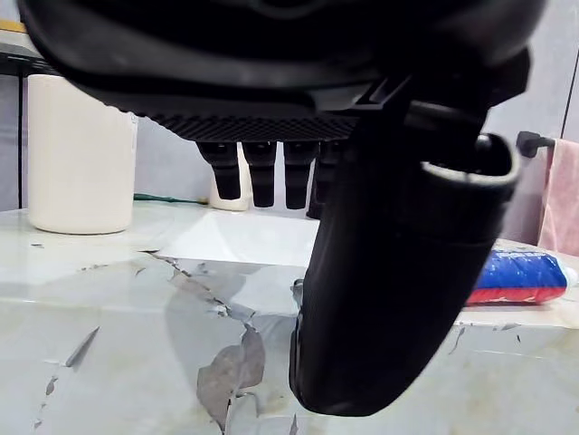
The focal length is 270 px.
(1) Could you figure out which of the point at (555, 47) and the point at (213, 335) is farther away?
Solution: the point at (555, 47)
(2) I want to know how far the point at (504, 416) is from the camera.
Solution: around 6.4 inches
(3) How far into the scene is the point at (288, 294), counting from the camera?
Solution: around 6.3 inches
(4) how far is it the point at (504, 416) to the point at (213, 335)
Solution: around 6.9 inches
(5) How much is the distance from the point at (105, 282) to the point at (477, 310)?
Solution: around 8.5 inches
